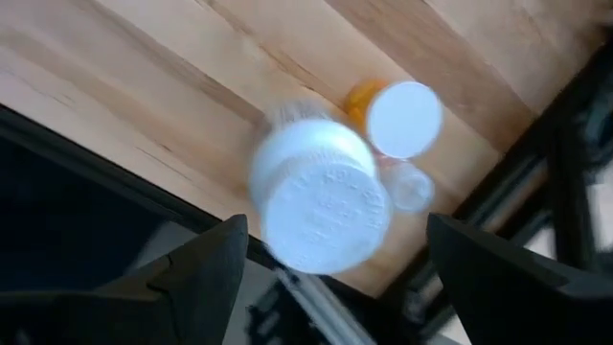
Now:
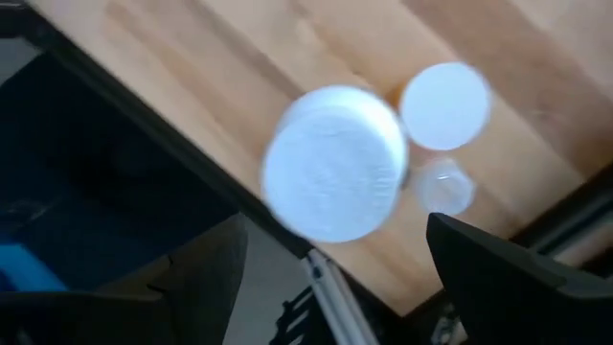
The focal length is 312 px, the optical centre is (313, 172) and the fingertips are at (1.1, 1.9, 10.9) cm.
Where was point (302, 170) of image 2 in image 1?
[301, 216]
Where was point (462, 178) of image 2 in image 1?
[421, 178]
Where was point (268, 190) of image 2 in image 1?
[269, 237]
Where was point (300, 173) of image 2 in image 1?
[300, 220]
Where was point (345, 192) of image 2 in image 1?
[342, 223]
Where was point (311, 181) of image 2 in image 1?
[311, 222]
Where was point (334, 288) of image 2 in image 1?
[315, 291]
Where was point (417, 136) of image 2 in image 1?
[383, 150]
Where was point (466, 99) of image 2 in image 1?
[422, 112]
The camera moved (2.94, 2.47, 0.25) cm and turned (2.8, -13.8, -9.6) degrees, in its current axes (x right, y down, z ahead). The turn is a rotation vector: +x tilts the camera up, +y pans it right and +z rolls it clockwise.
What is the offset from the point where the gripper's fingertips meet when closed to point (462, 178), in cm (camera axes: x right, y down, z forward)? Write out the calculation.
In image 1: (421, 178)
Lens distortion: small
With the camera's turn undone = (421, 178) rotated by (-2.8, 13.8, 9.6) degrees = (511, 222)
Shift in x = 511 − 462 = 49 px
Pixels from centre = 511 − 313 = 198 px
Depth = (focal length × move right − pixels from centre × move ahead) / shift = (312 × 2.94 − 198 × 0.25) / 49 = (917.28 − 49.5) / 49 = 867.78 / 49 = 17.7 cm
Right of the camera = (x − centre x) × depth / focal length = (462 − 313) × 17.7 / 312 = 8.5 cm
Down from the camera = (y − centre y) × depth / focal length = (178 − 172) × 17.7 / 312 = 0.3 cm
From the fingertips = (right, down, depth) − fingertips = (8.5, 0.3, 17.7) − (1.1, 1.9, 10.9) = (7.4, -1.6, 6.8) cm
Between the fingers? no
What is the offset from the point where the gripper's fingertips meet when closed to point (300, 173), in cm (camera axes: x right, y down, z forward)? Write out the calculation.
In image 1: (300, 220)
Lens distortion: small
With the camera's turn undone = (300, 220) rotated by (-2.8, 13.8, 9.6) degrees = (366, 240)
Shift in y = 240 − 173 = 67 px
Pixels from centre = 240 − 172 = 68 px
Depth = (focal length × move down − pixels from centre × move ahead) / shift = (312 × 2.47 − 68 × 0.25) / 67 = (770.64 − 17) / 67 = 753.64 / 67 = 11.2 cm
Right of the camera = (x − centre x) × depth / focal length = (300 − 313) × 11.2 / 312 = -0.5 cm
Down from the camera = (y − centre y) × depth / focal length = (173 − 172) × 11.2 / 312 = 0.0 cm
From the fingertips = (right, down, depth) − fingertips = (-0.5, 0.0, 11.2) − (1.1, 1.9, 10.9) = (-1.6, -1.9, 0.3) cm
Between the fingers? maybe
